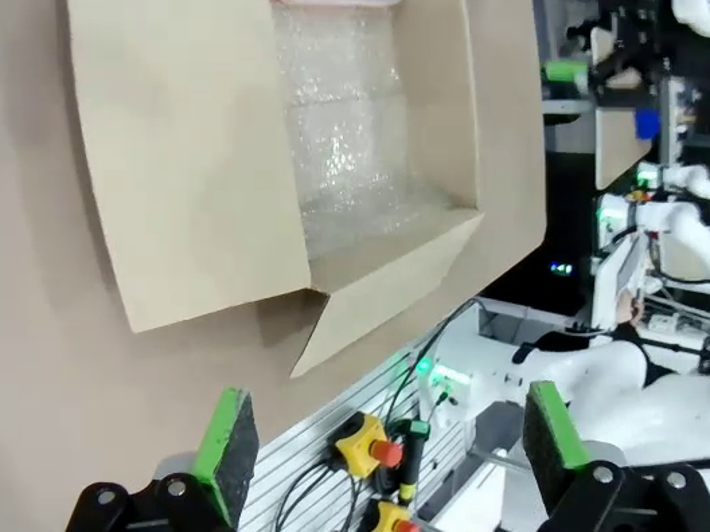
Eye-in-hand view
> delta depth point column 609, row 149 vs point column 137, row 36? (in cm) Answer in JSON.
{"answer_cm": 144}
> What's the distance from my viewpoint to point column 619, row 118? (in cm) Answer in JSON.
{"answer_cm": 179}
> Less than 100 centimeters from the camera: is that where point column 581, row 247 is? Answer in JSON.
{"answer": false}
> Give me the depth of point column 396, row 168. (in cm) Answer in JSON.
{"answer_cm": 54}
> How much distance lies between point column 137, row 36 and point column 609, row 149, point to point? (in cm) Answer in JSON.
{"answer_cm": 186}
> Which of point column 643, row 272 and point column 67, row 418 is the camera farther from? Answer in JSON.
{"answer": "point column 643, row 272"}
> Could you tell me how far apart point column 581, row 247 and point column 619, row 118 really are? (in cm) Answer in JSON.
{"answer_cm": 58}
